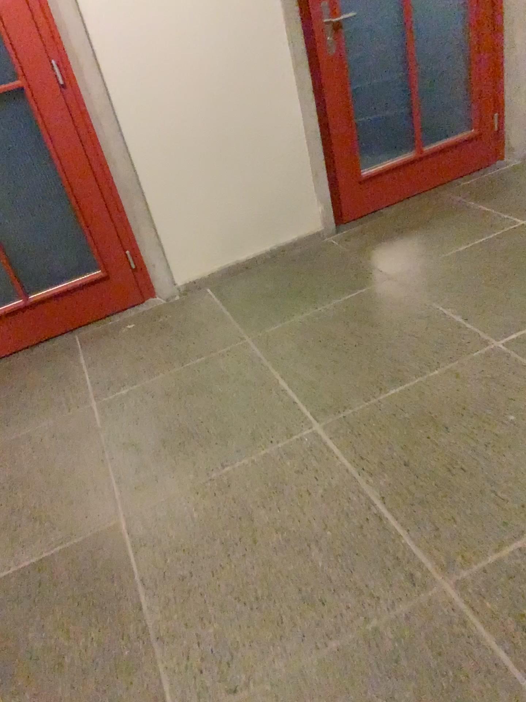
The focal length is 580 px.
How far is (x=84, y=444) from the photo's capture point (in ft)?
7.09

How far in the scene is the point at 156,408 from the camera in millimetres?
2250

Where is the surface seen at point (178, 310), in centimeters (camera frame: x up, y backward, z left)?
(17, -288, 41)

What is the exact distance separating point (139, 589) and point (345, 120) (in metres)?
2.43

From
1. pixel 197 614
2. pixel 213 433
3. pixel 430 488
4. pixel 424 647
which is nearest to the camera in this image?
pixel 424 647

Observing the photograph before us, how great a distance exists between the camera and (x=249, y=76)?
269 cm

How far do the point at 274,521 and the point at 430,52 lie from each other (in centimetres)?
258

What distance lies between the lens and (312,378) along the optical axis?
7.16 ft

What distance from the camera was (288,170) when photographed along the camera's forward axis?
2.97 metres

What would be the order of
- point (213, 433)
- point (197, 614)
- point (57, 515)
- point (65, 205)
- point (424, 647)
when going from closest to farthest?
point (424, 647) → point (197, 614) → point (57, 515) → point (213, 433) → point (65, 205)

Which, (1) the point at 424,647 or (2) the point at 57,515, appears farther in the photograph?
(2) the point at 57,515

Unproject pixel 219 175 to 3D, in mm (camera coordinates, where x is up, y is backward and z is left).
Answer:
(818, -2840, 207)

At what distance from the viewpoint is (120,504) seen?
1.86 meters

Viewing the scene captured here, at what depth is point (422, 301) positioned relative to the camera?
2441mm

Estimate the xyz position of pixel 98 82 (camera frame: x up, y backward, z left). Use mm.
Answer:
(1094, -2441, 683)

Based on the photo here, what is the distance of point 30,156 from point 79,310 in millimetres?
749

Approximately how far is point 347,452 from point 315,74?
76.8 inches

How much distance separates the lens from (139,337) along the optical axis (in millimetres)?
2742

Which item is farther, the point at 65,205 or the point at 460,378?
the point at 65,205

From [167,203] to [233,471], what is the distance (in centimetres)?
147

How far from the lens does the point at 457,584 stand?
4.56 ft

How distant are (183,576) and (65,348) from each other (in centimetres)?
155

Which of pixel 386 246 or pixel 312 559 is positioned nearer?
pixel 312 559
